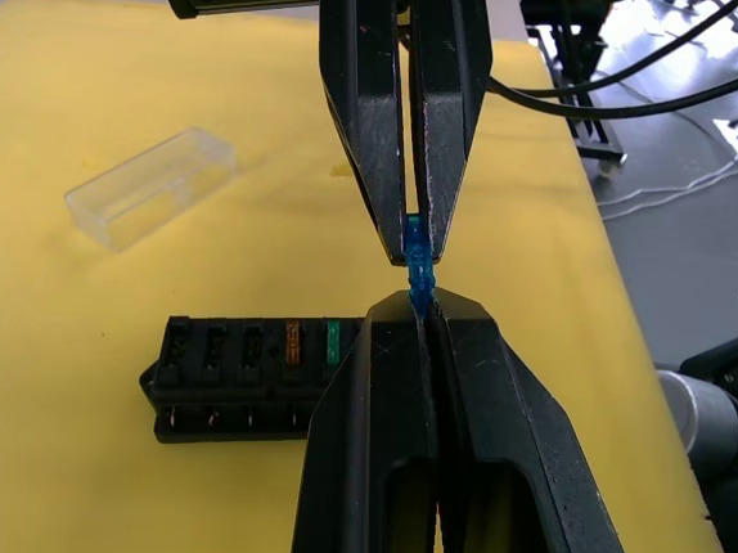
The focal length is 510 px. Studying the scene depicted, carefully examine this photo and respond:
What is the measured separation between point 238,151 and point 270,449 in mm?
201

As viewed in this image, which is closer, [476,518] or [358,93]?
[476,518]

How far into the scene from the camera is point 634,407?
9.13 inches

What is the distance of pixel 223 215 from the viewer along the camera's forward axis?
29.0cm

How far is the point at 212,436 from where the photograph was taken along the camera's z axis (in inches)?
7.86

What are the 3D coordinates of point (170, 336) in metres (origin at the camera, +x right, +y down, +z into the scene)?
(-0.080, 0.024, 0.203)

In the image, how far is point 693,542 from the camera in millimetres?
193

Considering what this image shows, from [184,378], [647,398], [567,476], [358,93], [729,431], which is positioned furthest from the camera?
[729,431]

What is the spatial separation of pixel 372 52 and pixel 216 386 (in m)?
0.141

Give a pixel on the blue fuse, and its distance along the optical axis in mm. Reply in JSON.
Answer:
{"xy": [414, 251], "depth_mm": 86}

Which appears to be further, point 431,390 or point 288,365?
point 288,365

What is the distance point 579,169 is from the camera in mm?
355

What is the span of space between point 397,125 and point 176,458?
169 mm

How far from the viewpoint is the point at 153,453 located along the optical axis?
0.655 ft

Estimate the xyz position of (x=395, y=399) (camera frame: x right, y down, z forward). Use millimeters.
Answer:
(3, 15, 64)

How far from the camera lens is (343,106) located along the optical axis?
9.1cm

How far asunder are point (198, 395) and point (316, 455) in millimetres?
141

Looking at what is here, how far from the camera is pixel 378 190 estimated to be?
0.088m
